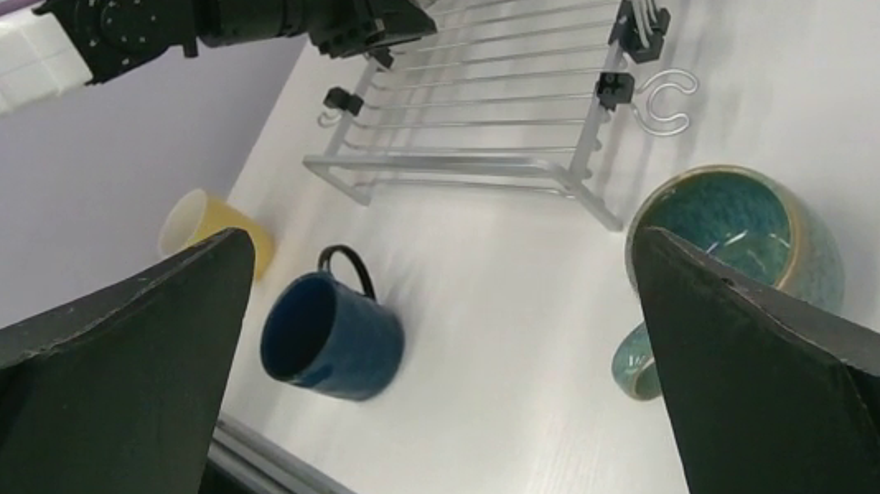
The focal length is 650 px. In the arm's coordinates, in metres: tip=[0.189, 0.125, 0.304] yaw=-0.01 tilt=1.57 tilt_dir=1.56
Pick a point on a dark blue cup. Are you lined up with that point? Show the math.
Dark blue cup: at (332, 343)
Spot straight below the gripper: (788, 483)
Error right in the picture ≈ -0.270 m
Error up in the picture ≈ 0.120 m
Picture right, in the arm's axes = (cos(yaw), sin(yaw)) = (cos(-0.01), sin(-0.01)) = (1.000, -0.010)
Picture up, in the arm's axes = (-sin(yaw), cos(yaw)) = (0.010, 1.000)
Move = error right · picture right + error up · picture up = -0.270 · (1.000, -0.010) + 0.120 · (0.010, 1.000) = (-0.269, 0.123) m
Goal = tip + move = (0.189, 0.125) + (-0.269, 0.123) = (-0.080, 0.248) m
Distance to move = √((-0.269)² + 0.123²) = 0.296 m
Lined up (within 0.02 m)? 0.296 ≥ 0.02, so no
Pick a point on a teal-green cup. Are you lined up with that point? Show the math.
Teal-green cup: at (730, 211)
Spot straight below the gripper: (788, 483)
Error right in the picture ≈ 0.024 m (measured parallel to the ground, though from here the point appears left of the landing spot)
Error up in the picture ≈ 0.131 m
Picture right, in the arm's axes = (cos(yaw), sin(yaw)) = (cos(-0.01), sin(-0.01)) = (1.000, -0.010)
Picture up, in the arm's axes = (-sin(yaw), cos(yaw)) = (0.010, 1.000)
Move = error right · picture right + error up · picture up = 0.024 · (1.000, -0.010) + 0.131 · (0.010, 1.000) = (0.025, 0.131) m
Goal = tip + move = (0.189, 0.125) + (0.025, 0.131) = (0.214, 0.256) m
Distance to move = √(0.025² + 0.131²) = 0.133 m
Lined up (within 0.02 m)? 0.133 ≥ 0.02, so no
